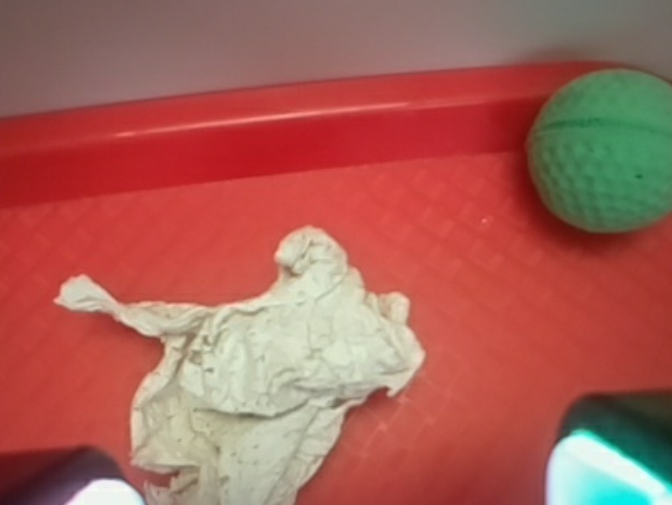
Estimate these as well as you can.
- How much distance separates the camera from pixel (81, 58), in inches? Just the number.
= 5.0
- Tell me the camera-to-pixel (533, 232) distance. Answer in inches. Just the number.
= 5.7
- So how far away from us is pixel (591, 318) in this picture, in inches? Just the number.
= 5.5
